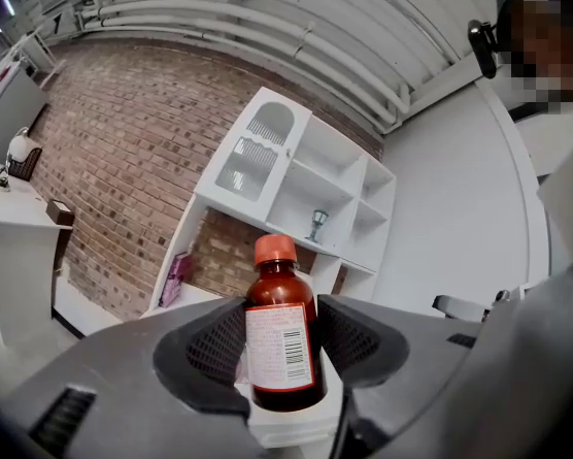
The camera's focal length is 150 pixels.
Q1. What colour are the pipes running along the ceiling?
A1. White.

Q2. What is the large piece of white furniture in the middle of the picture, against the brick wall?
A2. It is a white cabinet with open shelves and a door.

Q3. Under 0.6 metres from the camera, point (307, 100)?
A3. No.

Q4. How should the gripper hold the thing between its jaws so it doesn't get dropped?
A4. Firmly but gently around its sides, kept upright.

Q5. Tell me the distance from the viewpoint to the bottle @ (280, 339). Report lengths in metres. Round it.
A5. 0.09 metres.

